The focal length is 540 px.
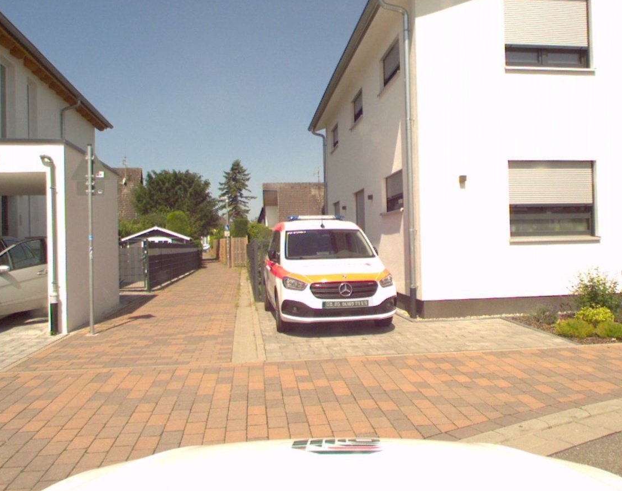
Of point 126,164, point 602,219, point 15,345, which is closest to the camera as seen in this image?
point 15,345

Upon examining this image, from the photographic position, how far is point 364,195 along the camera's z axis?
1378 centimetres

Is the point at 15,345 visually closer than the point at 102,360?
No

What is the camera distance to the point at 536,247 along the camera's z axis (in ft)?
31.1

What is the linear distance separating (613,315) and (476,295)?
2180 millimetres

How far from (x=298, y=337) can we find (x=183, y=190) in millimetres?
37934

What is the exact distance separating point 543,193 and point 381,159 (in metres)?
3.66

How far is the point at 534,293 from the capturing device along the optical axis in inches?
373

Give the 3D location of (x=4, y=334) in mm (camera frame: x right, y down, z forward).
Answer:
(-4783, 1369, 8661)

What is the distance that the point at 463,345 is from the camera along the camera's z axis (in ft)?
22.5

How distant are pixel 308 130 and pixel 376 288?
47.6 ft

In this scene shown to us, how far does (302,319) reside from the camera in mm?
7682

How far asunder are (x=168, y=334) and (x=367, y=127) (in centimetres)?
735

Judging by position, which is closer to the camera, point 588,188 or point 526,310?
point 526,310

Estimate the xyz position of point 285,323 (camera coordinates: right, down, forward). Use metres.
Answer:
(-0.37, 1.16, 8.24)

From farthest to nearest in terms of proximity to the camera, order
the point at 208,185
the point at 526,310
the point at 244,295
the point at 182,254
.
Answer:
the point at 208,185 > the point at 182,254 > the point at 244,295 > the point at 526,310

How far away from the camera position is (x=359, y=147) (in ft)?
47.2

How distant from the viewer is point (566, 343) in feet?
22.6

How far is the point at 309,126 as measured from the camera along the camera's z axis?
2058 centimetres

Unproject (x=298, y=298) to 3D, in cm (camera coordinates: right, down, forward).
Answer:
(-17, 73, 771)

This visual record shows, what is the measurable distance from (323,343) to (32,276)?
18.1 feet

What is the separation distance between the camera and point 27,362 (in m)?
6.46
